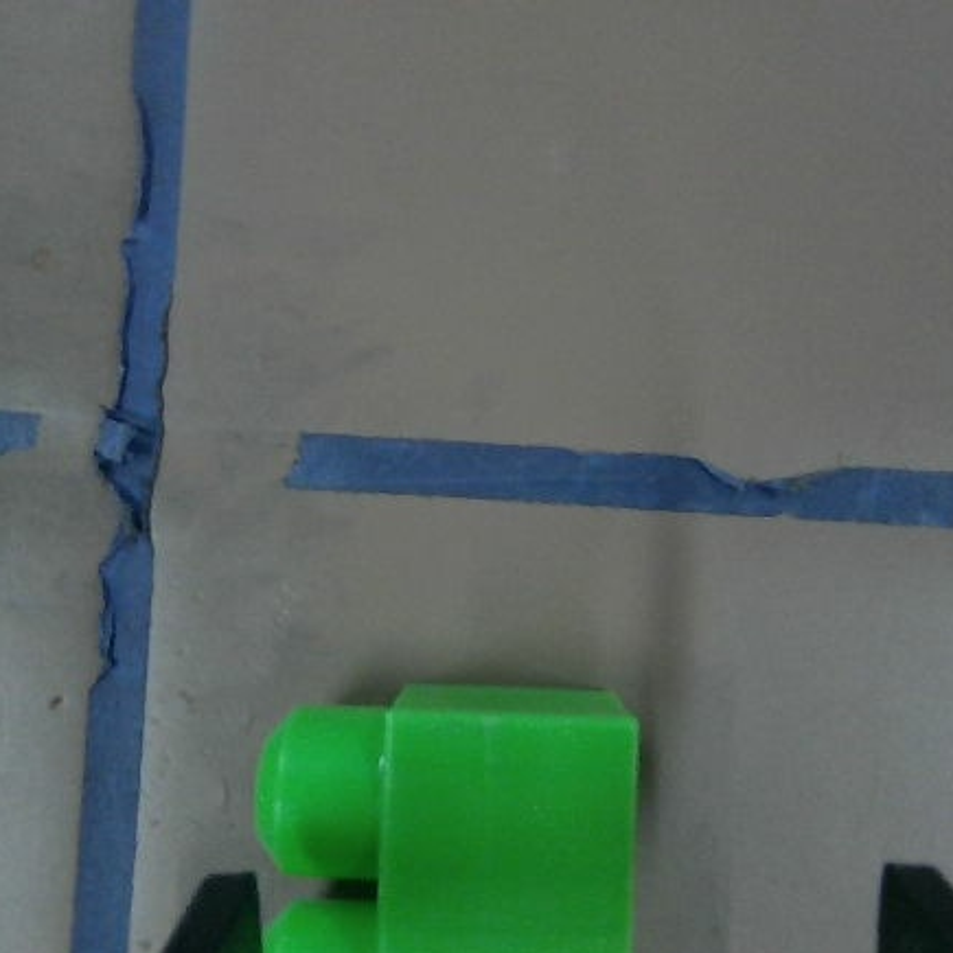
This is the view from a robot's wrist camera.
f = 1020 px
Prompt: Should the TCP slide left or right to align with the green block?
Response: left

